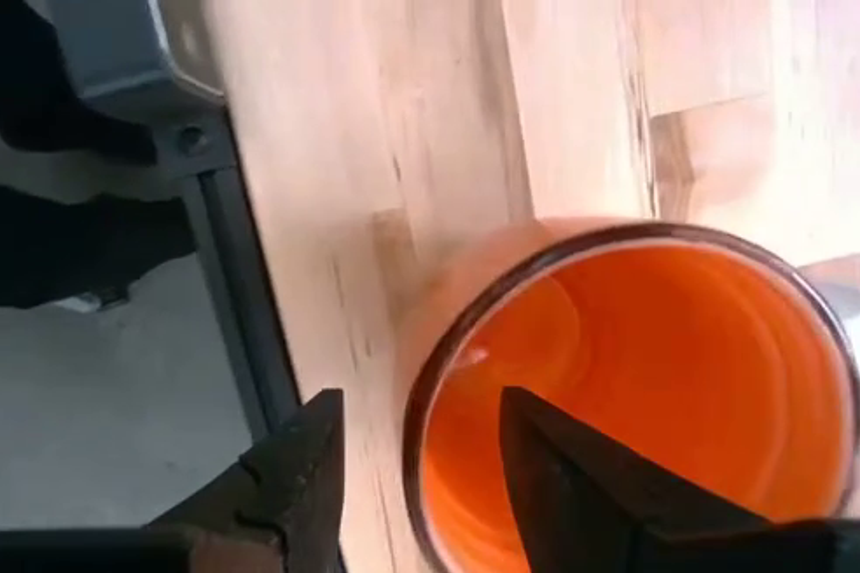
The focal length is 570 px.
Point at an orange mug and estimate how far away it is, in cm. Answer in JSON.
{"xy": [645, 320], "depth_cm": 16.4}
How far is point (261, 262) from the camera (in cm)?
19.9
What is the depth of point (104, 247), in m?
0.620
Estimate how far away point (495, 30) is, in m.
0.185
